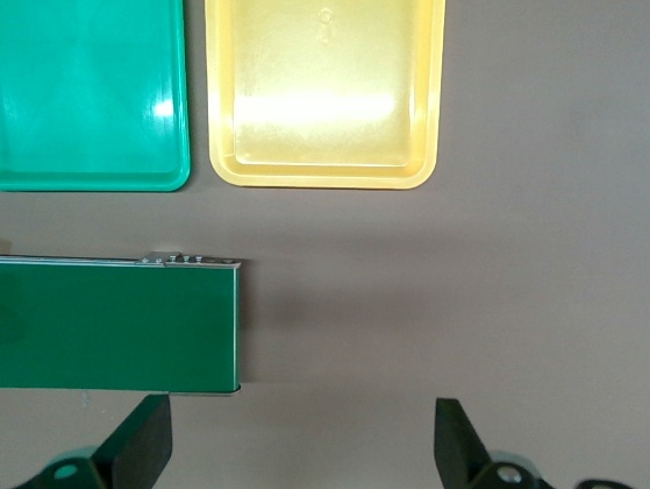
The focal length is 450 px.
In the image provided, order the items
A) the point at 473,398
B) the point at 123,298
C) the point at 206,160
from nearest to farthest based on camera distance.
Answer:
the point at 123,298, the point at 206,160, the point at 473,398

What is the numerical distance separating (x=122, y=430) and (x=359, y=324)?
47.2 cm

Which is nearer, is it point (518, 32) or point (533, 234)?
point (518, 32)

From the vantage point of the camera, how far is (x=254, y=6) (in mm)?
518

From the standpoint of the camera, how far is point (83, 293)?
0.506m

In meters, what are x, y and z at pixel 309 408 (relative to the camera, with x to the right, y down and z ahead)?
(-0.020, 0.219, 0.604)

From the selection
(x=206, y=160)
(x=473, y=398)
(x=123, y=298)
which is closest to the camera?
(x=123, y=298)

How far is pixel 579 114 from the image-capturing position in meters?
0.541

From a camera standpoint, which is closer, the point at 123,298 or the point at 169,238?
the point at 123,298

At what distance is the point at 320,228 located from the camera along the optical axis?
0.562m

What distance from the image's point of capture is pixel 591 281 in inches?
22.73

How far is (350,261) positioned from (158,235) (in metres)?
0.241

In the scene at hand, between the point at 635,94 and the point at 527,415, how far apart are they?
0.437 m

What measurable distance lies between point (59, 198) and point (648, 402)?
82.2 cm

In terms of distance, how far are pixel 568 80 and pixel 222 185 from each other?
0.438 metres

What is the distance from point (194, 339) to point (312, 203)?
212 millimetres

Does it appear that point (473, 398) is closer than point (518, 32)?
No

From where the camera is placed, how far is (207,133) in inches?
21.34

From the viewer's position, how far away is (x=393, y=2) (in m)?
0.517

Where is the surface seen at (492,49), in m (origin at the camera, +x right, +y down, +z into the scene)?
(0.199, -0.232, 0.527)

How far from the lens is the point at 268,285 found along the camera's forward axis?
57.4 cm

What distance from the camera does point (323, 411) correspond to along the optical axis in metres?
0.605

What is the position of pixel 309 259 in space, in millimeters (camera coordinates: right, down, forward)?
(-19, 18, 569)
